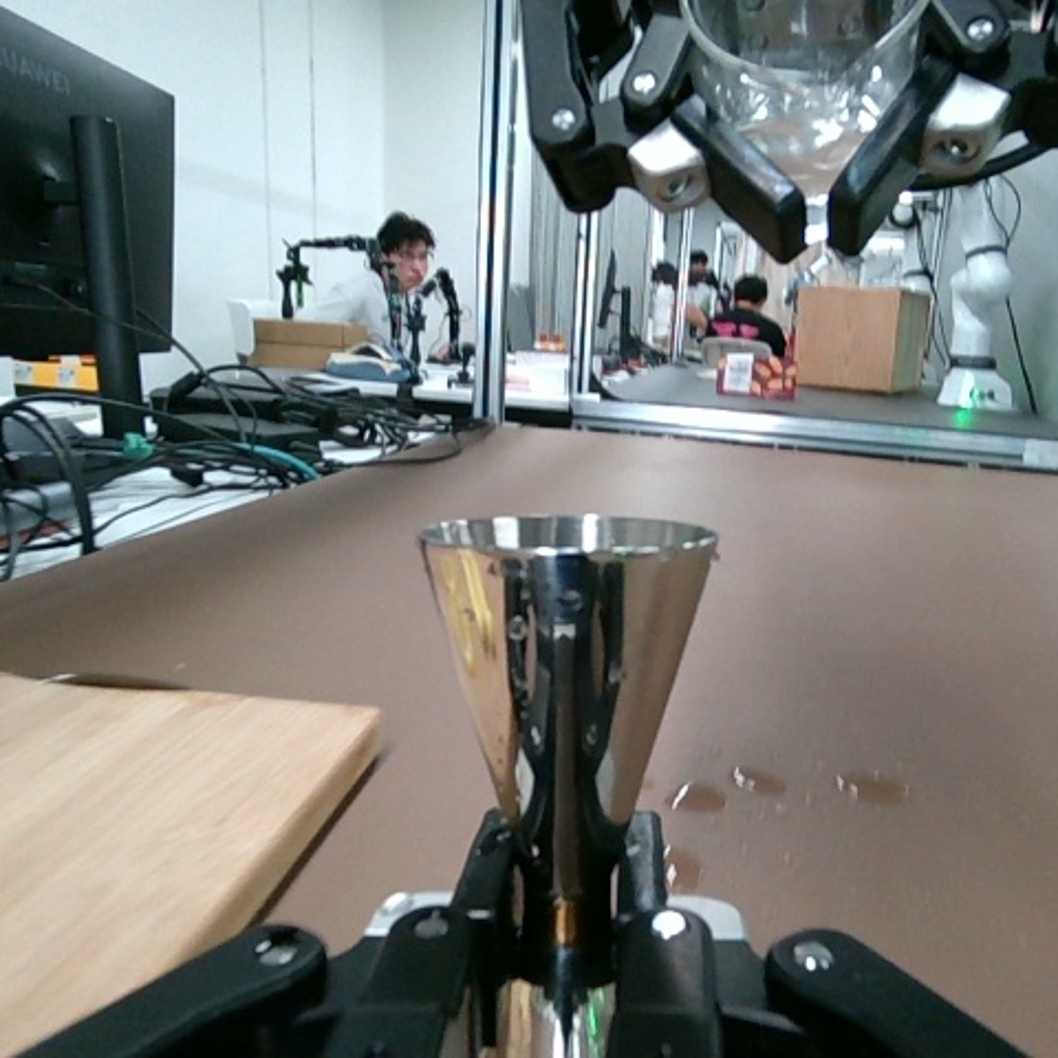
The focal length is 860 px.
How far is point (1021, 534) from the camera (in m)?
0.836
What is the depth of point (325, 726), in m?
0.322
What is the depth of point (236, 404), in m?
1.067
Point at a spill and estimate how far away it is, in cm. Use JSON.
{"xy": [869, 787], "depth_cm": 34.2}
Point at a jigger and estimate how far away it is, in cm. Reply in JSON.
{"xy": [569, 607], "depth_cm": 11.0}
